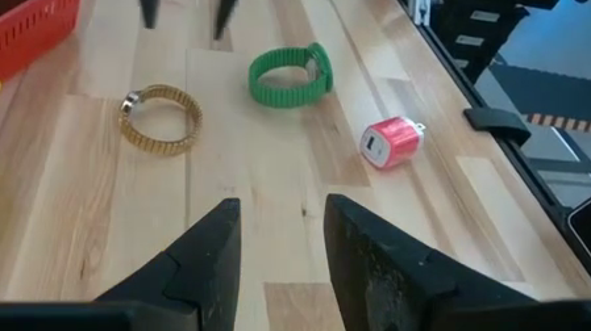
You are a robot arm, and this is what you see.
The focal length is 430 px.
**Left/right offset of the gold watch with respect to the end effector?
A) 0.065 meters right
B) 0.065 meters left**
B)

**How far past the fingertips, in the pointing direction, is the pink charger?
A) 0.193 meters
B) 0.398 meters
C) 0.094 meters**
A)

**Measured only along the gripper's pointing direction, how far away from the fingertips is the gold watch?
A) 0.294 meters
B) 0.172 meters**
B)

